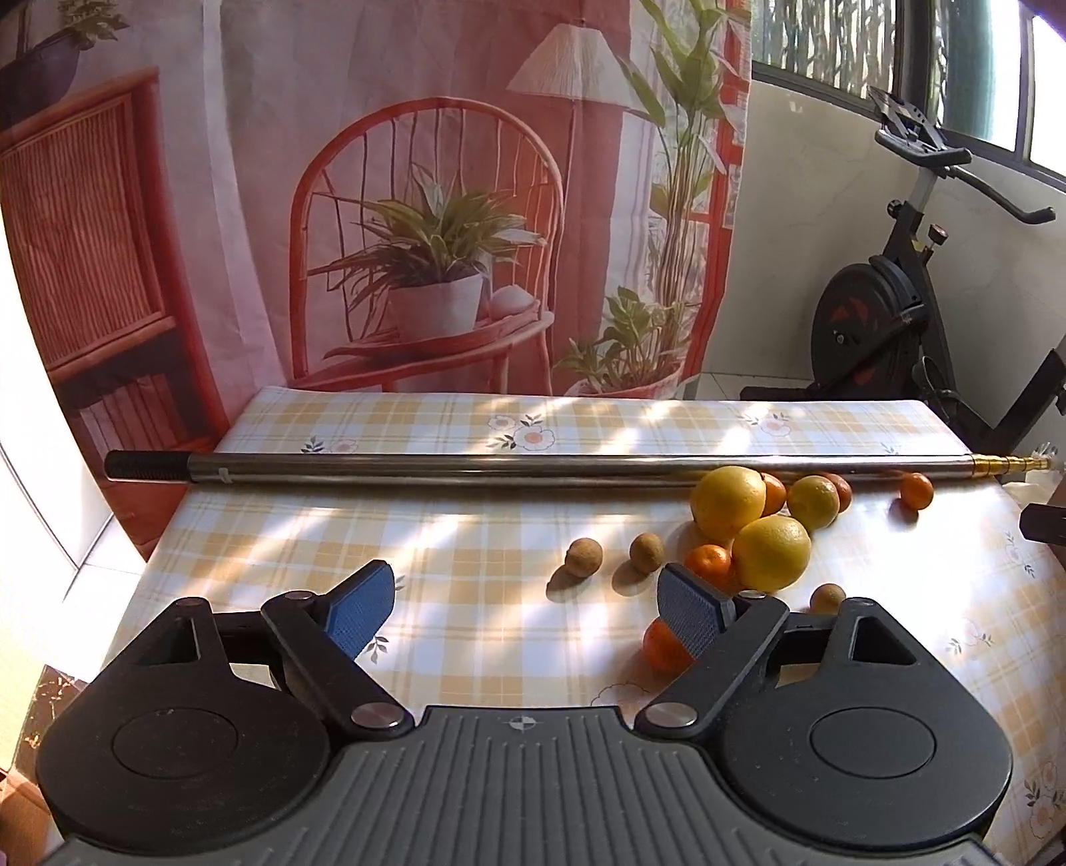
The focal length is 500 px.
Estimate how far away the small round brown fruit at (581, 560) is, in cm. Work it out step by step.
Physical size ≈ 2.9 cm
Edges: (571, 575), (596, 541)
Size in pixels = sqrt((596 - 571)^2 + (575 - 541)^2) = 42 px
Distance = focal length * physical size / size in pixels = 500 * 2.9 / 42 = 34.5 cm
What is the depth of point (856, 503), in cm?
39.8
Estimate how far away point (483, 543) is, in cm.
36.5
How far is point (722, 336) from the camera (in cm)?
145.5
